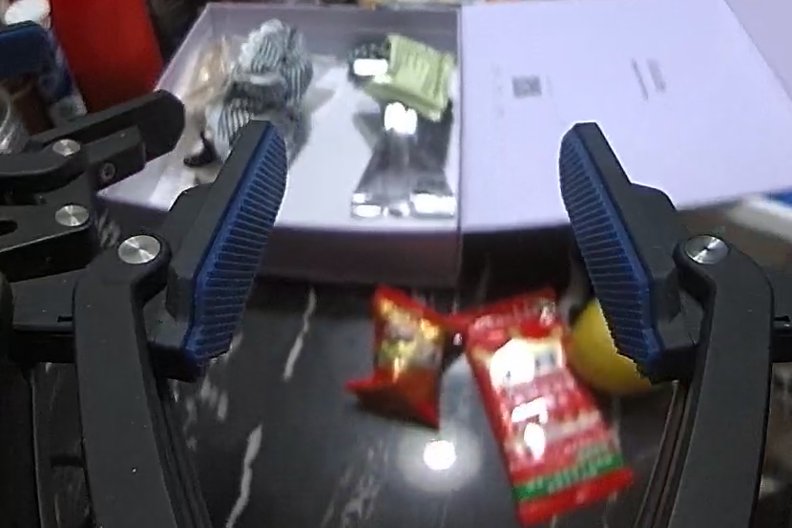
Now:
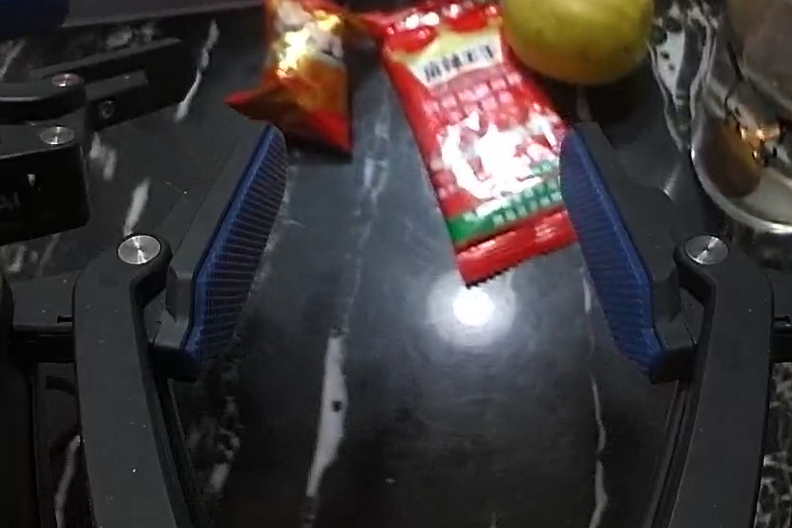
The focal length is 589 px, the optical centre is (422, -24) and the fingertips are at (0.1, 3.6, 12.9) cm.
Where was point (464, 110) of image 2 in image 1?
[529, 401]
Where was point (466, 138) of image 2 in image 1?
[529, 423]
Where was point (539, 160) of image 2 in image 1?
[584, 447]
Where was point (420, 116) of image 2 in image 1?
[495, 406]
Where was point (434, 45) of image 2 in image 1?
[507, 346]
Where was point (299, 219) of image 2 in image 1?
[396, 473]
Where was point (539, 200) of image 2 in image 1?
[581, 474]
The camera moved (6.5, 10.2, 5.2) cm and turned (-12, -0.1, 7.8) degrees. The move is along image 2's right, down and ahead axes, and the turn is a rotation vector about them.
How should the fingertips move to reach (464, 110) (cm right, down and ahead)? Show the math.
Match in image 1: (529, 401)
Lens distortion: too large to triangulate
Depth by eye ~ 22.4 cm
Right of the camera = (x - centre x) * depth / focal length = (464 - 422) * 22.4 / 589 = 1.6 cm
Down from the camera = (y - centre y) * depth / focal length = (110 - (-24)) * 22.4 / 589 = 5.1 cm
Offset = (right, down, depth) - fingertips = (1.6, 5.1, 22.4) - (0.1, 3.6, 12.9) = (1.5, 1.5, 9.5) cm
If I closed now, would that point be between the fingertips? no
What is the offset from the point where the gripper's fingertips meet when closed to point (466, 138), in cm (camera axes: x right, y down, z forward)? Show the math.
Match in image 1: (529, 423)
Lens distortion: too large to triangulate
Depth by eye ~ 21.4 cm
Right of the camera = (x - centre x) * depth / focal length = (466 - 422) * 21.4 / 589 = 1.6 cm
Down from the camera = (y - centre y) * depth / focal length = (138 - (-24)) * 21.4 / 589 = 5.9 cm
Offset = (right, down, depth) - fingertips = (1.6, 5.9, 21.4) - (0.1, 3.6, 12.9) = (1.5, 2.3, 8.5) cm
If I closed now, would that point be between the fingertips? no
